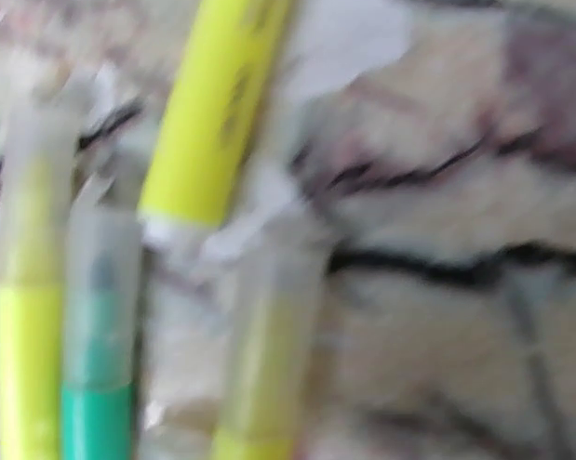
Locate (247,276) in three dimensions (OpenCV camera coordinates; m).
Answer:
(-0.008, 0.009, 0.119)

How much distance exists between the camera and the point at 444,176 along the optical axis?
0.371 feet

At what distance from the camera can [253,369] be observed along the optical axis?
4.54 inches

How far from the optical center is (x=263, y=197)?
4.70 inches

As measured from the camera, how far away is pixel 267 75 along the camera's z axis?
11.7cm

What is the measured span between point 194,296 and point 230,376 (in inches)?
0.69

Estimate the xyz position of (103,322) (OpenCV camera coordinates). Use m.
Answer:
(-0.036, 0.018, 0.119)

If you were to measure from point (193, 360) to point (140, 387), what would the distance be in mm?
14

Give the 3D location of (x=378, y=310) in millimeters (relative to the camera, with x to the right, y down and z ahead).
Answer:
(17, 15, 118)

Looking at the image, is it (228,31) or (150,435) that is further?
(150,435)

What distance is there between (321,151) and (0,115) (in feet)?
0.237

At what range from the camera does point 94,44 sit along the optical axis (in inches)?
4.81

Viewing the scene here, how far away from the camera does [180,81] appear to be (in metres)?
0.107

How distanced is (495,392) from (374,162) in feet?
0.167

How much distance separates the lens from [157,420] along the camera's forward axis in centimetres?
12.8

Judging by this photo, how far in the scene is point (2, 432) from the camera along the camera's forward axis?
12.1 centimetres

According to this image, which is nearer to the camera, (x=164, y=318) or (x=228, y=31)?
(x=228, y=31)

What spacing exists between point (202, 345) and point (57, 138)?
0.052m

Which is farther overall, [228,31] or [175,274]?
[175,274]

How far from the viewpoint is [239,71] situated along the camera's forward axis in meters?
0.106

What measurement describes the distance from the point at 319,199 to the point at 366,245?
1.2 cm
